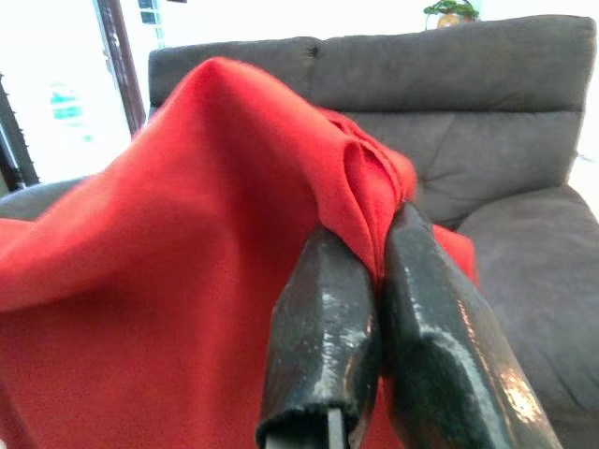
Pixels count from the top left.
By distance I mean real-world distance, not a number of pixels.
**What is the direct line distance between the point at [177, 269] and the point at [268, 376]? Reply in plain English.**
The real-world distance between the point at [177, 269] and the point at [268, 376] is approximately 4.9 centimeters.

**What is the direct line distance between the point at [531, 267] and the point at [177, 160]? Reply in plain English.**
The real-world distance between the point at [531, 267] and the point at [177, 160] is approximately 67.7 centimeters.

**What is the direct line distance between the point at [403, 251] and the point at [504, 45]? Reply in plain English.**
The real-world distance between the point at [403, 251] and the point at [504, 45] is approximately 99.2 centimeters.

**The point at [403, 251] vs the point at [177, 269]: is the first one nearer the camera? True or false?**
true

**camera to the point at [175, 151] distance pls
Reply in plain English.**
The estimated depth of the point at [175, 151] from the camera is 8.5 centimeters.

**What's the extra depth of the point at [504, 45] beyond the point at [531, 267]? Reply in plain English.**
Along the depth axis, the point at [504, 45] lies beyond the point at [531, 267] by 23.5 centimeters.

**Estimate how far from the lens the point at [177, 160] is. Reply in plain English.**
From the look of it, the point at [177, 160] is 8.6 centimeters from the camera.

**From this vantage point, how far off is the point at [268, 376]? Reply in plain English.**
The point at [268, 376] has a depth from the camera of 5.7 centimeters.

